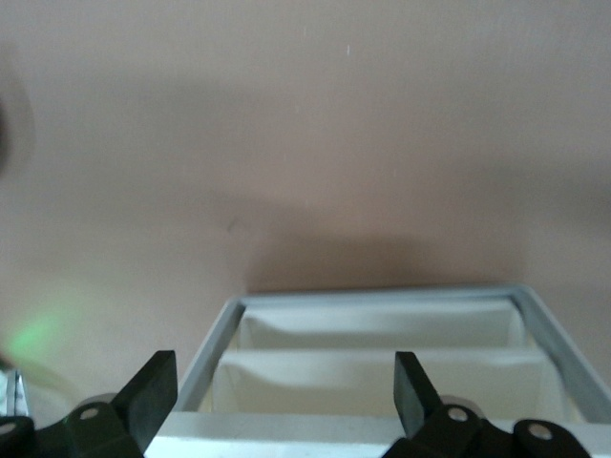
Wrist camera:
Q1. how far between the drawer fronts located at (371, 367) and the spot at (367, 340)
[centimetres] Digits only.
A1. 7.0

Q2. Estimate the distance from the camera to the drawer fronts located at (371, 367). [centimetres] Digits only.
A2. 28.6

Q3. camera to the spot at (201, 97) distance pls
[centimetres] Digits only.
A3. 30.8

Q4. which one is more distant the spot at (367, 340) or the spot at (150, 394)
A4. spot at (367, 340)

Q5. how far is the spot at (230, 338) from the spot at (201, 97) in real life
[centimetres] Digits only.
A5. 21.1

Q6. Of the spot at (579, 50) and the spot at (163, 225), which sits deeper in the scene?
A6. spot at (163, 225)

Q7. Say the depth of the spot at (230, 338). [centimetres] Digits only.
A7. 33.5

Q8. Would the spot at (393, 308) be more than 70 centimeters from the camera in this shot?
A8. No.

